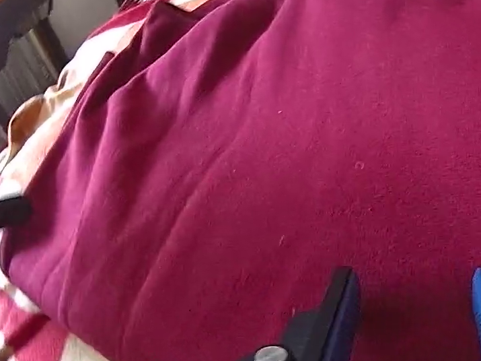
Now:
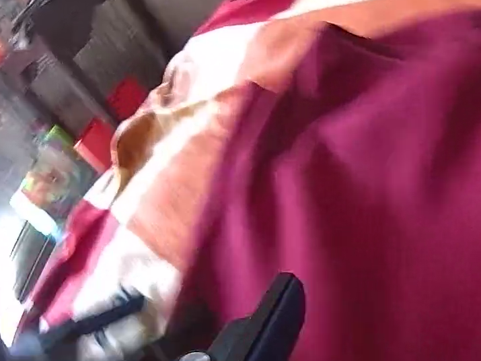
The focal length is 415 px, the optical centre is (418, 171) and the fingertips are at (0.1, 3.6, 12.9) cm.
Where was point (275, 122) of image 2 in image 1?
[115, 71]
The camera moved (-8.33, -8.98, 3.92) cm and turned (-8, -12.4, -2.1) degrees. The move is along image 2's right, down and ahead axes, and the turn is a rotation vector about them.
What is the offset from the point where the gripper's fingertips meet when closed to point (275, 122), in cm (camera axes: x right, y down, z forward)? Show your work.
Match in image 1: (115, 71)
Lens distortion: too large to triangulate
Estimated depth ≈ 23.2 cm
Right of the camera ≈ -8.4 cm
Down from the camera ≈ -2.9 cm
Offset = (right, down, depth) - fingertips = (-8.4, -2.9, 23.2) - (0.1, 3.6, 12.9) = (-8.5, -6.5, 10.3) cm
Would closing now pinch that exact spot? no
